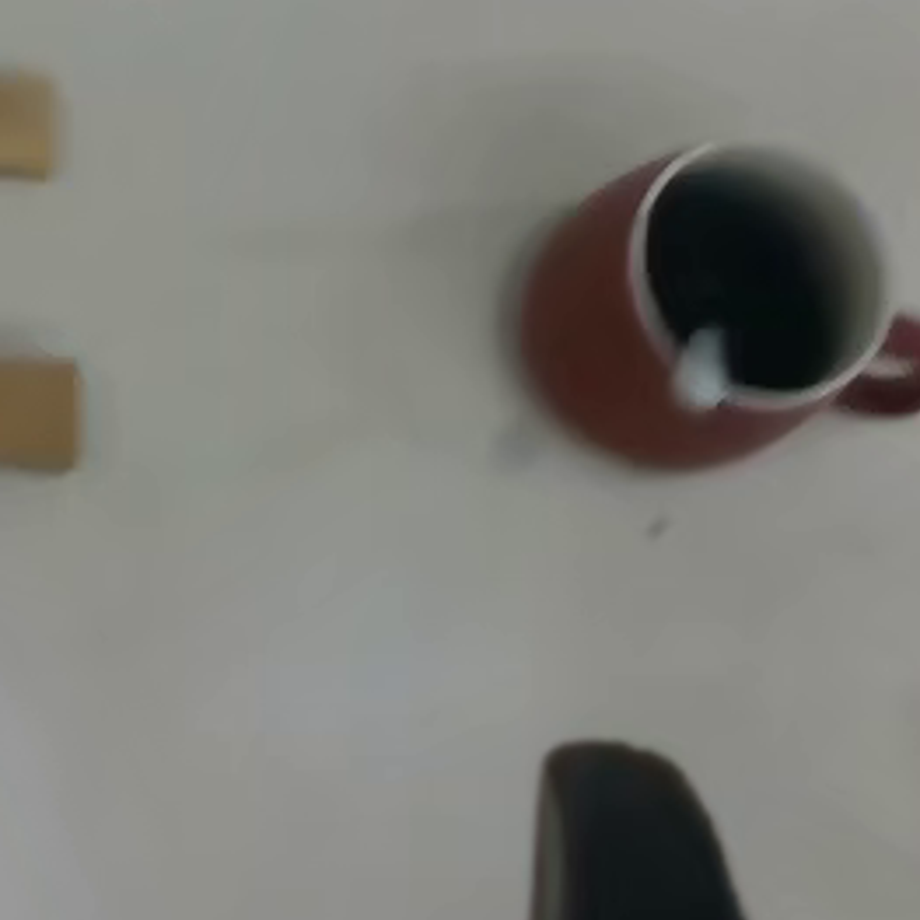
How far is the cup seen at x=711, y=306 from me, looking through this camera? Depth: 67.1 centimetres.
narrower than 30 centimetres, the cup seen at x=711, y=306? Yes.
